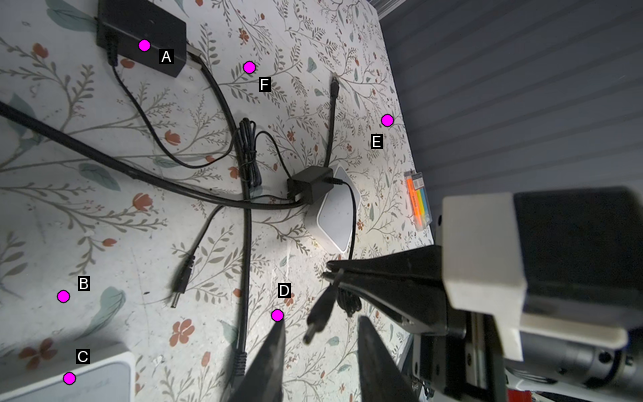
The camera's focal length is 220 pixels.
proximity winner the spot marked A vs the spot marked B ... The spot marked B.
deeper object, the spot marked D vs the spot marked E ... The spot marked E.
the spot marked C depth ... 113 mm.
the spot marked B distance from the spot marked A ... 156 mm.
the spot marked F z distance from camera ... 255 mm.
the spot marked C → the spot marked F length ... 269 mm.
